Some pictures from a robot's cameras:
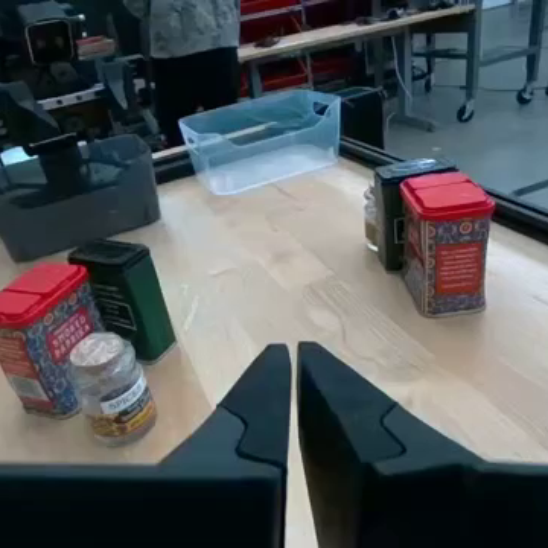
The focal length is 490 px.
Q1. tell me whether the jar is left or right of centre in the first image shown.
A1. left

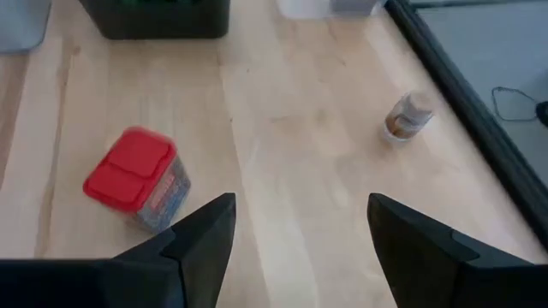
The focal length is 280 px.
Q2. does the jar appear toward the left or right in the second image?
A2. right

